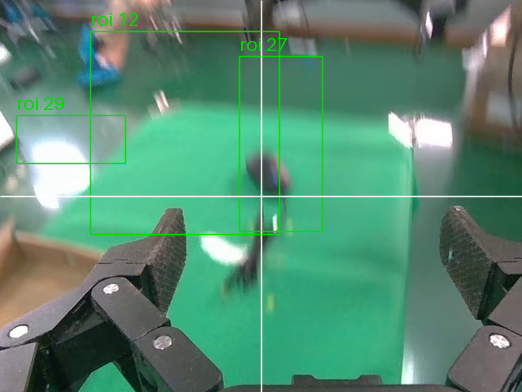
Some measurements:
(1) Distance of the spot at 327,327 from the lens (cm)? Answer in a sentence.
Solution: The depth is 48.9 cm.
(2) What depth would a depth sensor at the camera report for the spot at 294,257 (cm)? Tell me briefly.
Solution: Maybe 56.7 cm.
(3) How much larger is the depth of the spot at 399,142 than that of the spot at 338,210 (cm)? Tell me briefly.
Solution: Close to 9.6 cm.
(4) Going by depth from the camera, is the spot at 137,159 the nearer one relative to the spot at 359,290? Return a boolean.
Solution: false
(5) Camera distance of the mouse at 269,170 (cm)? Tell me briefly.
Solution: Roughly 67.4 cm.
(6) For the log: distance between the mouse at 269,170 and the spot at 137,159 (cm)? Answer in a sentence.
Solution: It's about 25.3 cm.
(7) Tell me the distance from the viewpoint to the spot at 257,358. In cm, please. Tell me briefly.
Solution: Around 47.1 cm.
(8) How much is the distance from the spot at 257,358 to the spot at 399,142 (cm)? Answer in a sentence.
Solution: It comes to 46.2 cm.
